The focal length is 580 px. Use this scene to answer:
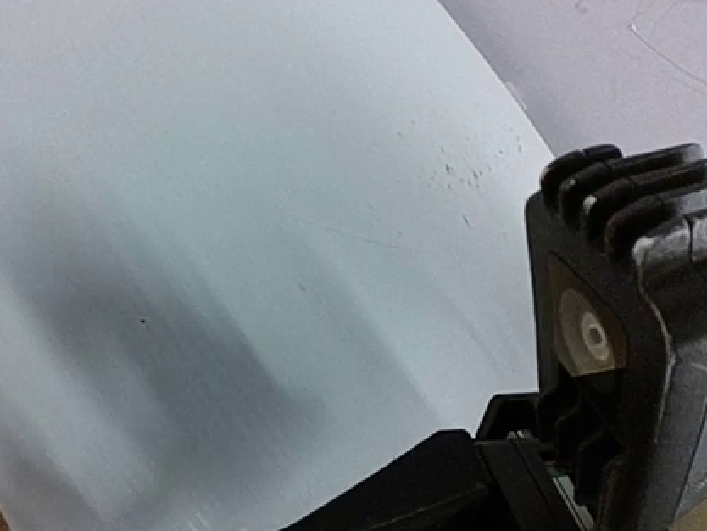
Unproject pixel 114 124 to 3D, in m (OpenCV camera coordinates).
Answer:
(-0.088, -0.054, 0.200)

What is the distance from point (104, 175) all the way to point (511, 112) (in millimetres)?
328

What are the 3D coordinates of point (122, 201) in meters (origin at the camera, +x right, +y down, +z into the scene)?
(-0.079, -0.023, 0.188)

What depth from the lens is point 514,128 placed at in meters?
0.42

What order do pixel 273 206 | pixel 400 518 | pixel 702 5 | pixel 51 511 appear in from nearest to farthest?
pixel 400 518, pixel 51 511, pixel 273 206, pixel 702 5

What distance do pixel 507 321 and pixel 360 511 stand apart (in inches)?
8.14

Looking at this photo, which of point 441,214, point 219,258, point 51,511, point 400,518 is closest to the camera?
point 400,518

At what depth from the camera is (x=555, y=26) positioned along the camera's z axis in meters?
0.43

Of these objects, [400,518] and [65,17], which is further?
[65,17]

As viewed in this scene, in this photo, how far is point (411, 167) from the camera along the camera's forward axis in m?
0.30

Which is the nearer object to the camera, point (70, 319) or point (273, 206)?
point (70, 319)

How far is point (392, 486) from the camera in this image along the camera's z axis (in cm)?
11.8

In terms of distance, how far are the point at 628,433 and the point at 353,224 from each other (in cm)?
18.9

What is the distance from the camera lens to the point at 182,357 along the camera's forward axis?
0.18m

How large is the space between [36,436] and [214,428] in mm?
57

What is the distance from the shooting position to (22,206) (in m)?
0.16

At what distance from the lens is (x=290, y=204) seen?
0.779 ft

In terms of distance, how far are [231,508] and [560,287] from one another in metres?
0.13

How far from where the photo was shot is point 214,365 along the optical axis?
0.18 meters

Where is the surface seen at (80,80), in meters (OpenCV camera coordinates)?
(-0.103, -0.073, 0.198)

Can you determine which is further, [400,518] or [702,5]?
[702,5]

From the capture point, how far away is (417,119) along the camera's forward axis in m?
0.33

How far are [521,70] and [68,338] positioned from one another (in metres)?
0.42
